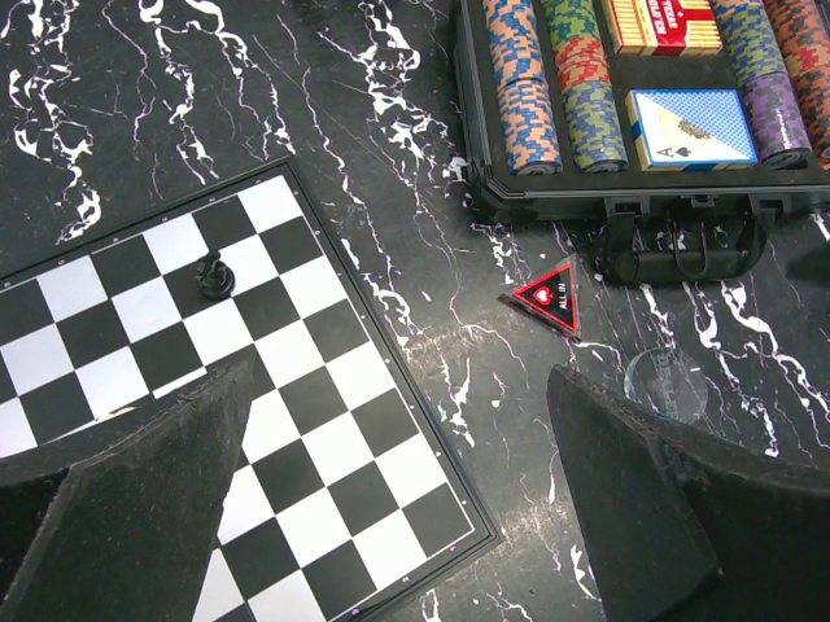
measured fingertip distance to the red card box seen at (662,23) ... 420 mm.
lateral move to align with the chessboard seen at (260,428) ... Left by 93 mm.
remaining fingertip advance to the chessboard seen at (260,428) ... 73 mm.
